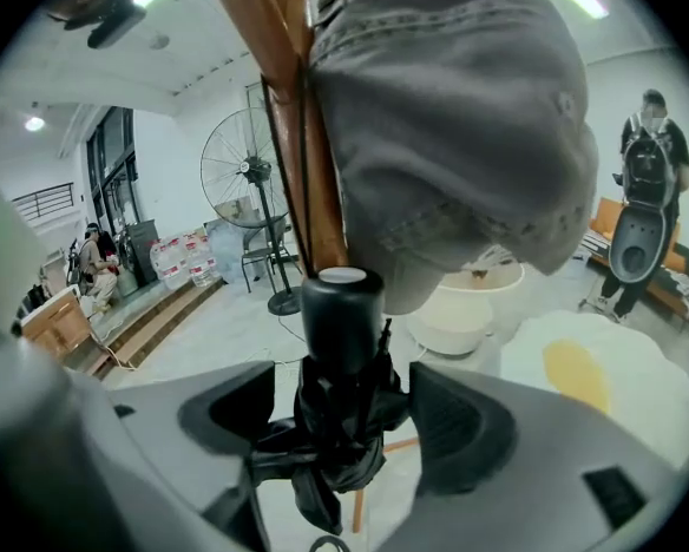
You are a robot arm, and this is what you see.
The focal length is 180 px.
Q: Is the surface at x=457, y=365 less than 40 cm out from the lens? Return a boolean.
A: false
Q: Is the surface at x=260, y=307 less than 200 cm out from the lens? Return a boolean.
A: true
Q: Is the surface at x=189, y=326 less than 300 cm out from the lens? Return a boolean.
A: true
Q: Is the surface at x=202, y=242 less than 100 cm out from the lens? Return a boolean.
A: false
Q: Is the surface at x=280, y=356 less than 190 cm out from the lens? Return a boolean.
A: true
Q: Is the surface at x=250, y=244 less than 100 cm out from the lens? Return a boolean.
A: false
